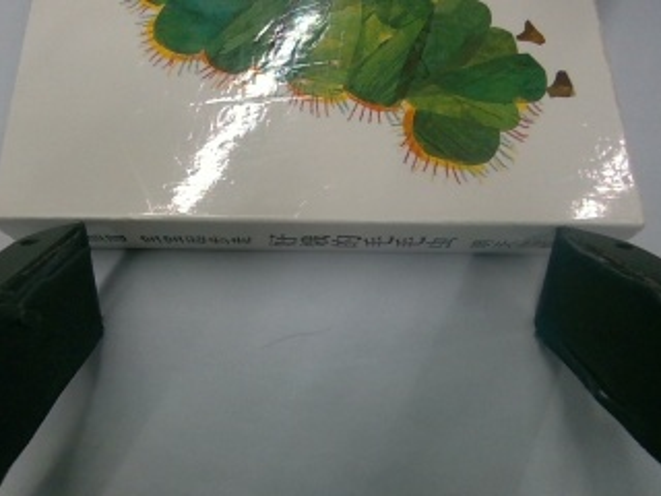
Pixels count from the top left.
The spot at (434, 213): less than 19 centimeters from camera? True or false? true
If I drew a straight line from the spot at (593, 100) to the spot at (358, 439), how long would it be, in cm? Roughly is fine. 8 centimeters
What's the camera depth reading for the spot at (319, 44), in cm? Roughly is fine. 9 centimeters
Say the depth of the spot at (424, 122). Use cm. Roughly is fine. 9 centimeters
distance camera the spot at (358, 439)
Use cm. Roughly is fine. 9 centimeters
Tell me the distance from the viewpoint to the spot at (236, 435). Use cm. Roughly is fine. 9 centimeters
Can you tell how far the spot at (593, 100) is from the camera, in cm? Roughly is fine. 9 centimeters
What is the depth value of the spot at (560, 453), in cm? Roughly is fine. 9 centimeters
